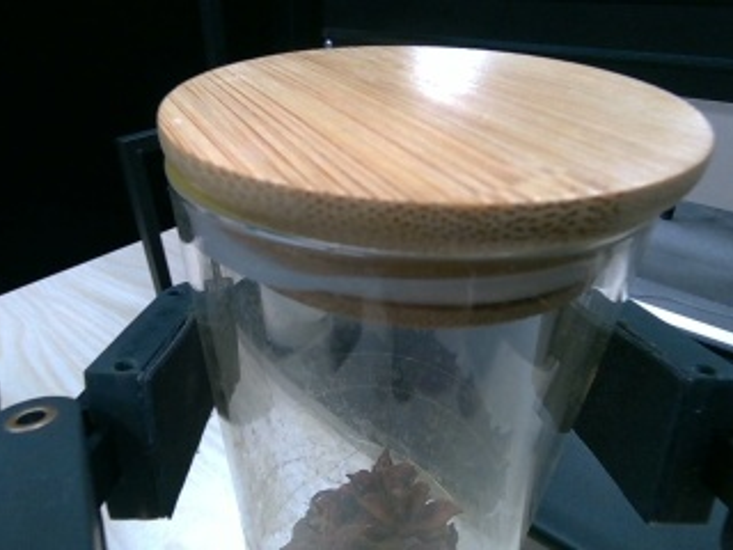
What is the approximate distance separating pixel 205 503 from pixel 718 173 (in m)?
1.498

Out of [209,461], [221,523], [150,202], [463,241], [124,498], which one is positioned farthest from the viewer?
[150,202]

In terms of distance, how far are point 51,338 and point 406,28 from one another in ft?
1.109

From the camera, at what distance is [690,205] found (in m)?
2.246

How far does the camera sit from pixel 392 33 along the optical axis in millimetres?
368

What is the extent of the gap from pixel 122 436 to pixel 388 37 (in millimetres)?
369

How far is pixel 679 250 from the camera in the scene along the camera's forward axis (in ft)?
6.254

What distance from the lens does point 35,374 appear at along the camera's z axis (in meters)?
0.308

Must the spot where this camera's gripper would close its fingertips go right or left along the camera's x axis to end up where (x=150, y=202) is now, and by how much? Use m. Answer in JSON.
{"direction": "left", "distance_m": 0.143}

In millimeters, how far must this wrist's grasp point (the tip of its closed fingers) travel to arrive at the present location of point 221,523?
176

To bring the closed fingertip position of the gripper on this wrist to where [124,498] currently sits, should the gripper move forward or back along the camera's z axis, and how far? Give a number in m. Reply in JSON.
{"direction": "back", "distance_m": 0.044}

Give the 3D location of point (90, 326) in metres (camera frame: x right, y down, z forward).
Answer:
(-0.203, 0.038, 0.352)

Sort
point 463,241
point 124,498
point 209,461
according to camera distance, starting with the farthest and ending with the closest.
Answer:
point 209,461
point 124,498
point 463,241

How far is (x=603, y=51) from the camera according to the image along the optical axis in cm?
29.8

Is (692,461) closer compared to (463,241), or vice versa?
(463,241)

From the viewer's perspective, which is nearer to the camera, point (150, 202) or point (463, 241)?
point (463, 241)

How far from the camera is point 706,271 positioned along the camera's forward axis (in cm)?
178.6

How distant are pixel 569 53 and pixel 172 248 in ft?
1.157

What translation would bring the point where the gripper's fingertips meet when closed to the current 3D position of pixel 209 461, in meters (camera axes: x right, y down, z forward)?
(-0.086, 0.091, 0.147)

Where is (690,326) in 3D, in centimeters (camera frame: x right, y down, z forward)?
(23.2, 3.7, 36.8)

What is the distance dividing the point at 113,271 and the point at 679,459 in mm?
436

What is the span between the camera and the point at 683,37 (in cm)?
27.3

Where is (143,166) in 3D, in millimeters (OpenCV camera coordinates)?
(-140, -68, 302)

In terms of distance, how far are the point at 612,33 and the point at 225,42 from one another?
0.236 metres

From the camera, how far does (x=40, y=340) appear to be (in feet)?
1.105

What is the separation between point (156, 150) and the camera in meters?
0.329

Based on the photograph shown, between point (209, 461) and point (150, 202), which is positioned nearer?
point (209, 461)
